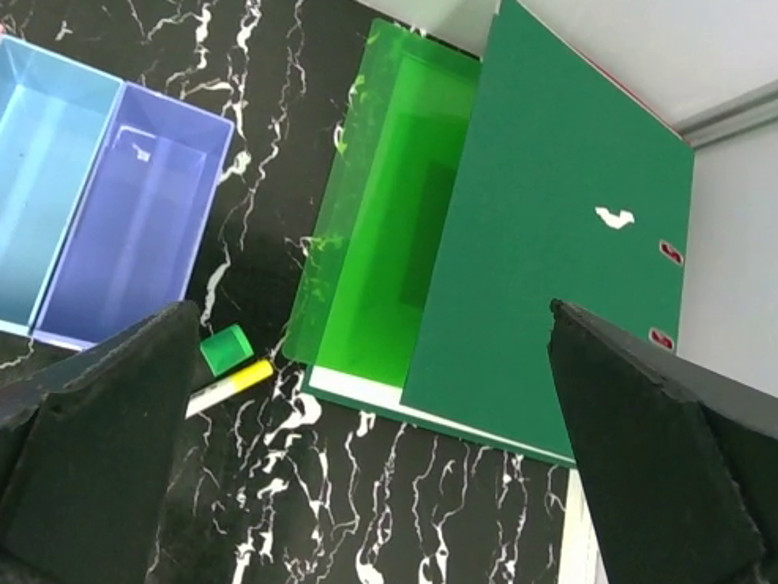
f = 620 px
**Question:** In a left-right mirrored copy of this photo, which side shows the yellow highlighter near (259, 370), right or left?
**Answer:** right

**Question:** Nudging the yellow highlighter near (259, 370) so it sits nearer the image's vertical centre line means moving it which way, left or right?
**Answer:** right

